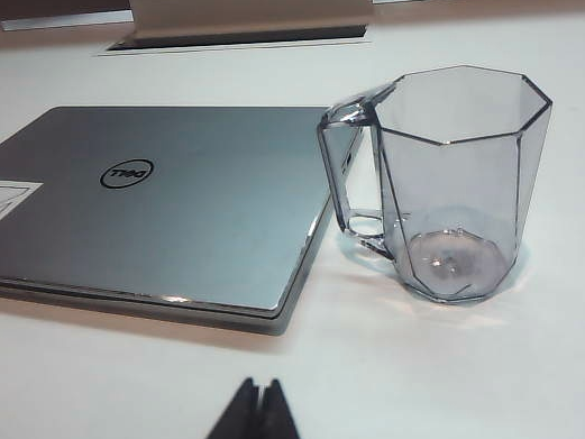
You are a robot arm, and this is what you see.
Q: Which has the lower depth value, point x=52, y=354 or point x=533, y=153?
A: point x=533, y=153
Q: In this picture, how far from the camera is point x=239, y=313? Round it.
A: 27 cm
Q: Report the depth value at point x=419, y=364. Round it.
A: 25 cm
Q: Check the photo: how much farther is point x=413, y=8 than point x=414, y=420? Round it.
A: 45 cm
